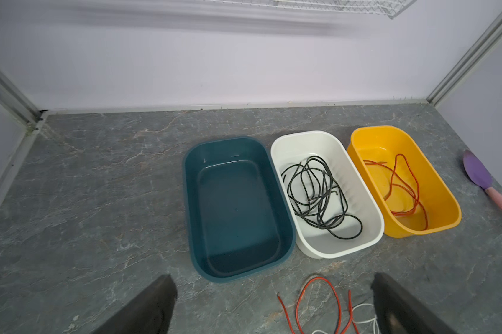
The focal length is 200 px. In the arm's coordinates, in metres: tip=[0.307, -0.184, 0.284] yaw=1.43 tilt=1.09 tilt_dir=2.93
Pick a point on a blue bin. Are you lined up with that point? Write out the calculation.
Blue bin: pixel (237, 213)
Spot straight below the gripper: (244, 316)
Offset right in the image: about -0.024 m
Offset up in the image: about 0.156 m
Image right, in the arm's axes = (cos(yaw), sin(yaw)) = (cos(1.43), sin(1.43)) = (0.140, 0.990)
Image up, in the arm's axes = (-sin(yaw), cos(yaw)) = (-0.990, 0.140)
Move = offset right * image right + offset up * image up = -0.024 * (0.140, 0.990) + 0.156 * (-0.990, 0.140) = (-0.158, -0.002) m
Goal = tip + move = (0.307, -0.184) + (-0.158, -0.002) = (0.149, -0.186) m
Distance to move = sqrt((-0.158)^2 + (-0.002)^2) = 0.158 m
Lined up (within 0.02 m)? 0.158 >= 0.02, so no
